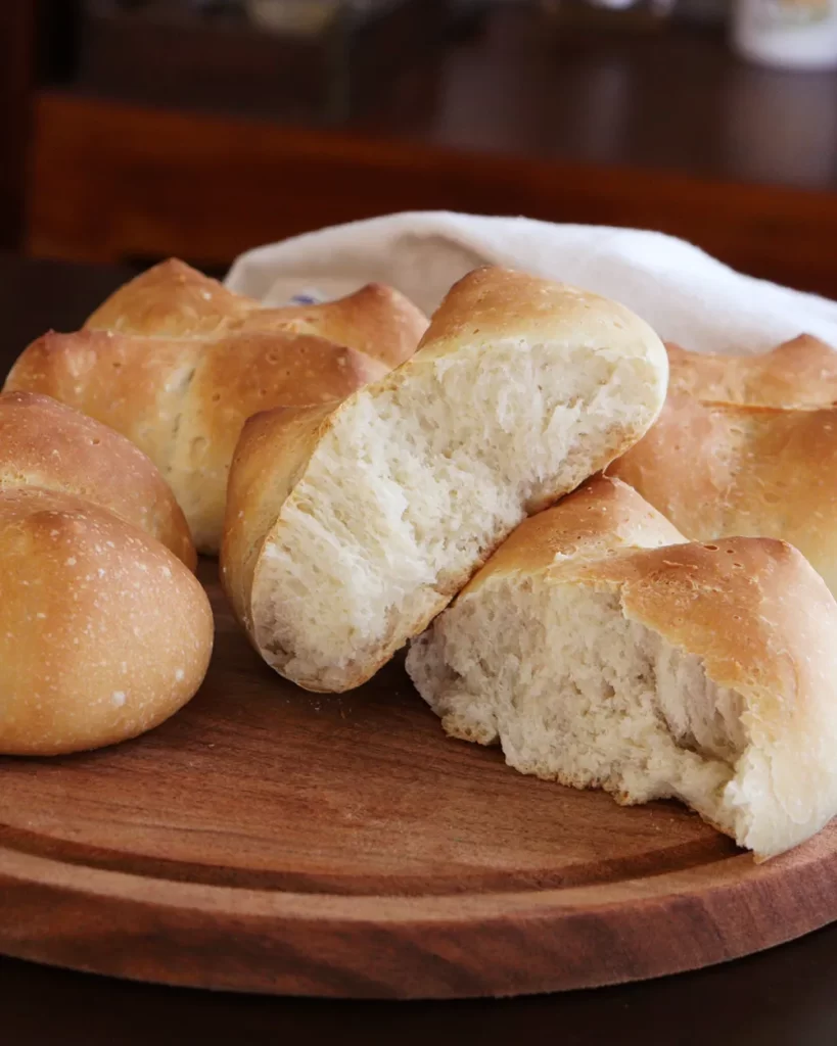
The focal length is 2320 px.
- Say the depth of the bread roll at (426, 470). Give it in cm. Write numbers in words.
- Forty-five centimetres
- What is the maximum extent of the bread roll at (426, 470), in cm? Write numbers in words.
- Nine centimetres
